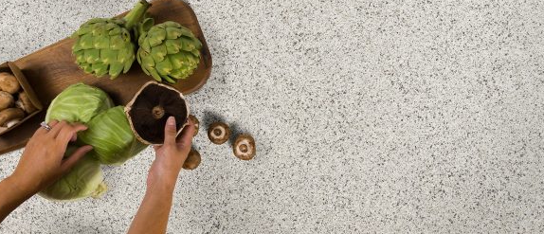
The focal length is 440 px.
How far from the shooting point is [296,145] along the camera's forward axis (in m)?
0.97

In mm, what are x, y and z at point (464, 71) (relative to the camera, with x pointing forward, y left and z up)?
(946, -417, 98)

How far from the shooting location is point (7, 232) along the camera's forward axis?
1.03 metres

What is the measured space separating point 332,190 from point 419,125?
24cm

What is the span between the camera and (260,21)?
0.96 m

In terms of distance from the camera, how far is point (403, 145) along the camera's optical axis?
962 millimetres

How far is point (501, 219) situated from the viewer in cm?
96

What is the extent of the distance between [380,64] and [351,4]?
0.48 ft

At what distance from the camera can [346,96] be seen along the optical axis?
0.96 m

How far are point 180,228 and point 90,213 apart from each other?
211mm

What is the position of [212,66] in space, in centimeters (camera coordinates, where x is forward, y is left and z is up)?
(96, 13, 11)

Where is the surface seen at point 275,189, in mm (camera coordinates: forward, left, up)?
(981, -7, -164)

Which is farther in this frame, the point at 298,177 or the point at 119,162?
the point at 298,177

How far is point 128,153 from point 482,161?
74cm

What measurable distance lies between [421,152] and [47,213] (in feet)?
2.84

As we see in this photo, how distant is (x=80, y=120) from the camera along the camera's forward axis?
0.78 m

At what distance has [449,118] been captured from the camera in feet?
3.12

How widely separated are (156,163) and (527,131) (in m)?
0.78

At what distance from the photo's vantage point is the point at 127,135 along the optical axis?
0.78 metres

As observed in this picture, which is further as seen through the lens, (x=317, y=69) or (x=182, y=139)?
(x=317, y=69)

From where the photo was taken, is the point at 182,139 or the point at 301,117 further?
the point at 301,117
